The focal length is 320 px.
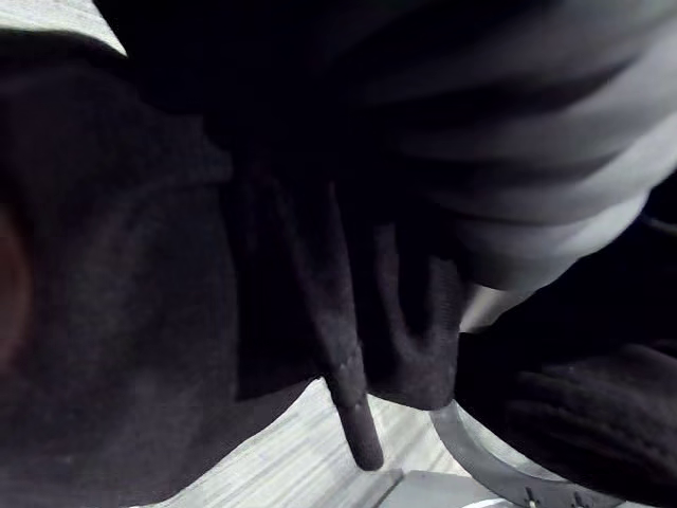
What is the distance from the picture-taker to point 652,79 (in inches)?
1.43

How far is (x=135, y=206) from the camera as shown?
65 mm

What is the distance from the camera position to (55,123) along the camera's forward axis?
0.072 metres

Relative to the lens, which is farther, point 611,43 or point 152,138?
point 152,138

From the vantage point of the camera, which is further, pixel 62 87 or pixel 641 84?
pixel 62 87

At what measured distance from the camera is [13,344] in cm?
6.5

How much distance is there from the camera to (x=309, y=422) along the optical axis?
0.789m

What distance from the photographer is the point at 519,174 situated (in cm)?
5.0

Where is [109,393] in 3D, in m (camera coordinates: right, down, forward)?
(-0.050, 0.027, 0.067)

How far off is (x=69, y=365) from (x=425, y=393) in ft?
0.262

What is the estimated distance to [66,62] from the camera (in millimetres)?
73

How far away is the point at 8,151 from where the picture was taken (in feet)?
0.219

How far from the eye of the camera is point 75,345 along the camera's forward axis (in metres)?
0.073

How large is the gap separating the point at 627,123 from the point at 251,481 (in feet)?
2.652

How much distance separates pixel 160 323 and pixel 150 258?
1.2 centimetres

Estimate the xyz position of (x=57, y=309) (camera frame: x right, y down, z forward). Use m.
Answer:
(-0.064, 0.010, 0.071)

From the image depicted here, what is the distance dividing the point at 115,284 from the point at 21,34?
0.061 m

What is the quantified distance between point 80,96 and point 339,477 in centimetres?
92.2

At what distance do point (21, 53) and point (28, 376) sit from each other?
2.75 inches

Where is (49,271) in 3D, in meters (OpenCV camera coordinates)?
(-0.065, 0.001, 0.070)

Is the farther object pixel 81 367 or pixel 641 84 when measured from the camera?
pixel 81 367
